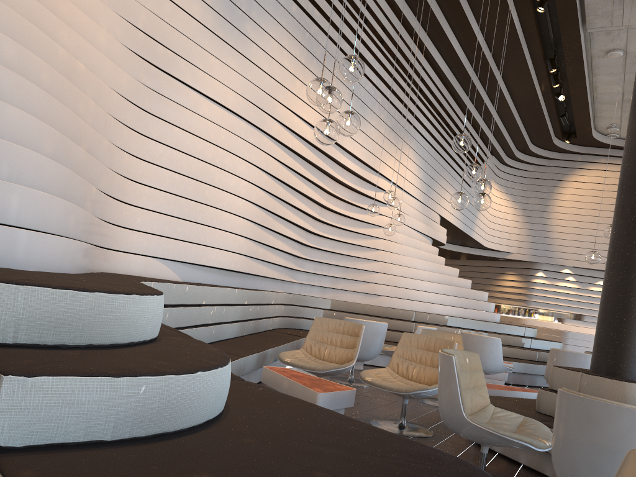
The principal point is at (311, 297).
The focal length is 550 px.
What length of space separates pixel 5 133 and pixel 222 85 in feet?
9.05

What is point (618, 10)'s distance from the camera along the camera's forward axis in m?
8.52

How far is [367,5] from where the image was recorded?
7.31 m

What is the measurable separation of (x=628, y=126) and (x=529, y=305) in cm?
1291

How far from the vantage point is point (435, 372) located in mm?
4501

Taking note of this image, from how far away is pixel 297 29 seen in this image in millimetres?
5780

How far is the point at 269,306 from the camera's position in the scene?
7.17 metres

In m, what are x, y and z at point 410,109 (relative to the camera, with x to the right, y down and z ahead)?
(1.61, -3.07, 8.93)

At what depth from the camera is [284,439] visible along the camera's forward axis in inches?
63.6

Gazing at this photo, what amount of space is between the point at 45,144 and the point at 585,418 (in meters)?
2.71

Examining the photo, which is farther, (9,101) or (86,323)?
(9,101)

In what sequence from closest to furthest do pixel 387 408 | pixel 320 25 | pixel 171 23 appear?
pixel 171 23 → pixel 387 408 → pixel 320 25

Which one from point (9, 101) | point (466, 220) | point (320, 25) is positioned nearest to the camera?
point (9, 101)

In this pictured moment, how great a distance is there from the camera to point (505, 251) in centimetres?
1552

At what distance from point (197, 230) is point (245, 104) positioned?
1335 millimetres

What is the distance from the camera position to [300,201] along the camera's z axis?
22.3 feet

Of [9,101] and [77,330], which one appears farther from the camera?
[9,101]

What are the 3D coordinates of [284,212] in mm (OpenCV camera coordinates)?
(-318, -1006, 6481)

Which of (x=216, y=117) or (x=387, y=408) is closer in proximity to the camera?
(x=216, y=117)

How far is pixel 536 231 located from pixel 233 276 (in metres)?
12.0

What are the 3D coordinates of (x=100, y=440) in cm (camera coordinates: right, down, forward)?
(-51, 35, 133)

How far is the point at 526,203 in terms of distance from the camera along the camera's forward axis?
1553 centimetres

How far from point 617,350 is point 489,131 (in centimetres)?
1047
